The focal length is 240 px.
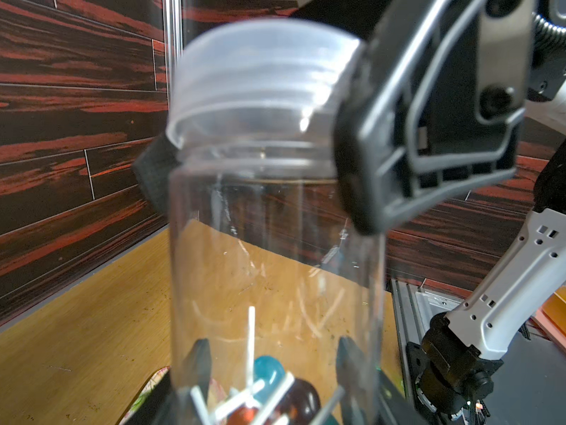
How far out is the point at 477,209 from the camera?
581mm

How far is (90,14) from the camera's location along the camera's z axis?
0.45 m

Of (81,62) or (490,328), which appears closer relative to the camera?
(490,328)

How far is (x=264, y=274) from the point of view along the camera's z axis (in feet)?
0.19

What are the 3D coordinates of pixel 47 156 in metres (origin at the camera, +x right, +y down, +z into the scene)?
(-0.445, -0.099, 0.424)

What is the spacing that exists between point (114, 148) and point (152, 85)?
0.20m

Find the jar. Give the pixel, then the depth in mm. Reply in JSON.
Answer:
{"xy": [273, 258], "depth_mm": 58}

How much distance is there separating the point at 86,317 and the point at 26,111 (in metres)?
0.36

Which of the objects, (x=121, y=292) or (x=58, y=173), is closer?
(x=58, y=173)

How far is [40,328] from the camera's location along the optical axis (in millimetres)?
403

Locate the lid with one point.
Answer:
[261, 69]

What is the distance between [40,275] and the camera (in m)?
0.45

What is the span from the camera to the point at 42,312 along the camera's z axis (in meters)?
0.43

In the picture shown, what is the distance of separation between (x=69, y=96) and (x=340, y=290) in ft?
2.03

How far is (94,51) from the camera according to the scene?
0.47 meters

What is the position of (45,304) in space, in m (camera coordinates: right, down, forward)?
(-0.473, 0.171, 0.443)

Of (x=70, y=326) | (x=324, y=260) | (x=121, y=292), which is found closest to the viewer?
(x=324, y=260)

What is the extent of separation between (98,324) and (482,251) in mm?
863

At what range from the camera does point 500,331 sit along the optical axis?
1.046ft
